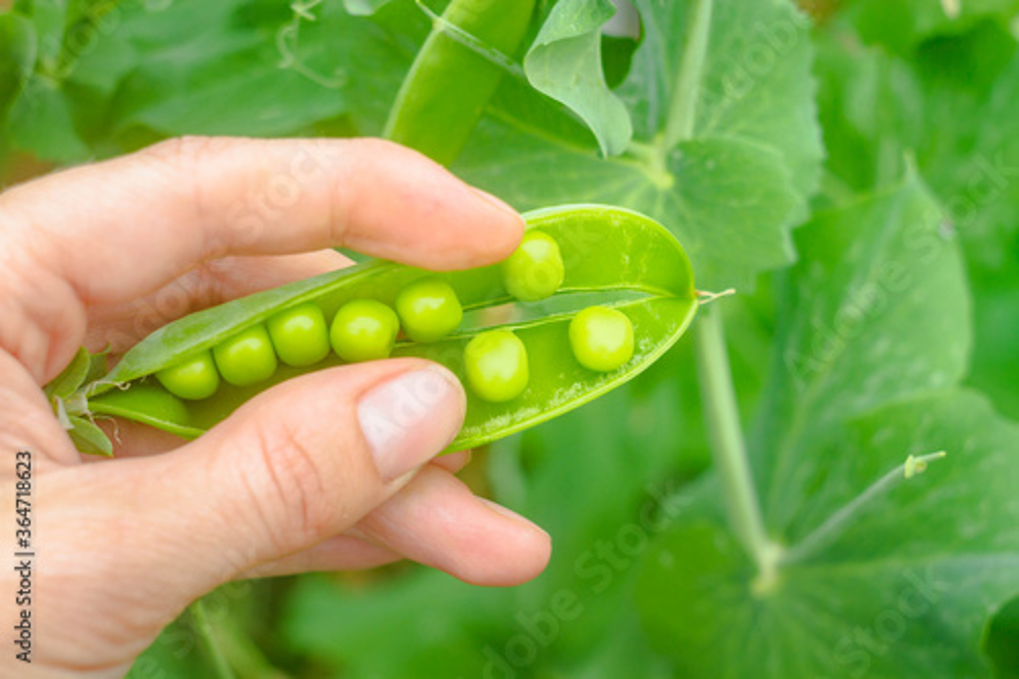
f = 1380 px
1. Estimate the camera's range to the green pea @ [496, 366]. A rough figure will do.
18cm
2. I need the length of the pea pod half @ [557, 378]. A rough figure will do.
8cm
3. please estimate depth for the pea pod half @ [557, 378]
A rough figure will do.
18cm
